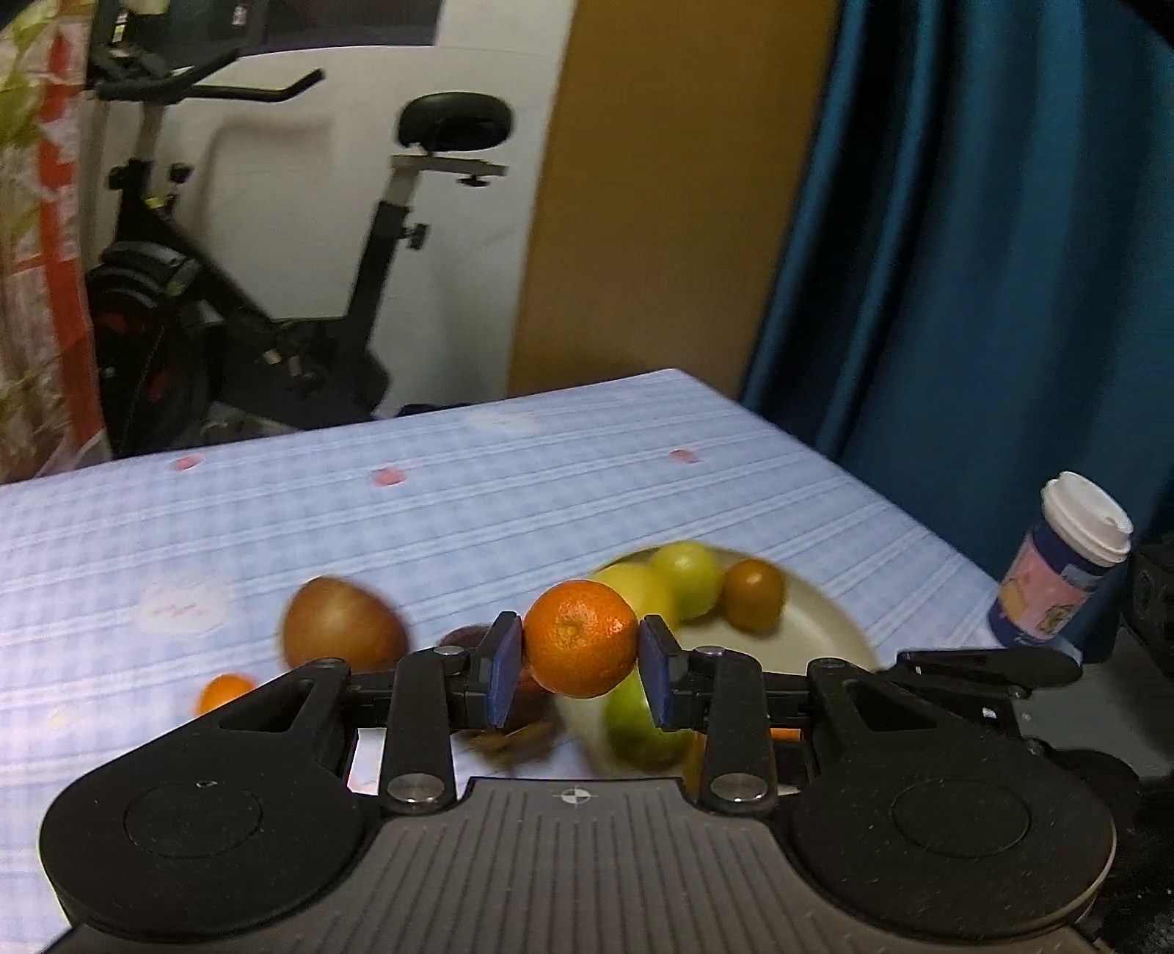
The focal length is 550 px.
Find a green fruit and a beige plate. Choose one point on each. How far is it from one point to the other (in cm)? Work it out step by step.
Green fruit: at (687, 564), depth ≈ 29.9 cm
Beige plate: at (813, 627), depth ≈ 31.7 cm
Gap in the image plane ≈ 9.9 cm
Depth gap = 31.7 - 29.9 = 1.8 cm
Distance = sqrt(gap in the image plane^2 + depth gap^2) = sqrt(9.9^2 + 1.8^2) = 10.1 cm
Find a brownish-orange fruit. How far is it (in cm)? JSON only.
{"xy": [332, 617], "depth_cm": 21.1}
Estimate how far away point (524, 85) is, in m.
0.940
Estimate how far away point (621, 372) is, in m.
0.703
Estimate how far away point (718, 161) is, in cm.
54.5
